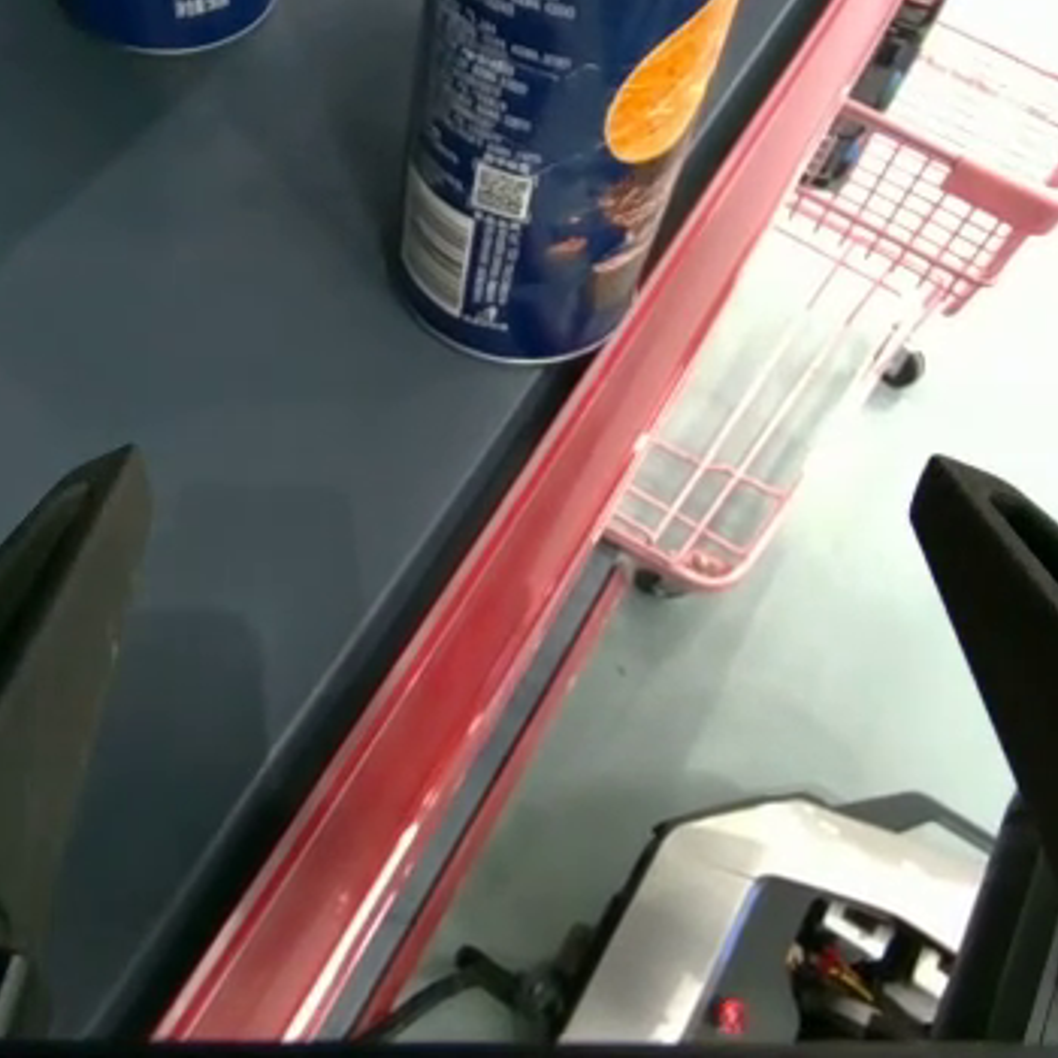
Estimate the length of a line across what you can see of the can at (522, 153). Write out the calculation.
Physical span: about 5.9 cm
Edges: (409, 140), (676, 172)
Span in the image = sqrt((676 - 409)^2 + (172 - 140)^2) = 269 px
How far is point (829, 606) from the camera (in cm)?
130.9
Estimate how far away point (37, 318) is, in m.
0.246
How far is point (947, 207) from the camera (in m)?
0.679
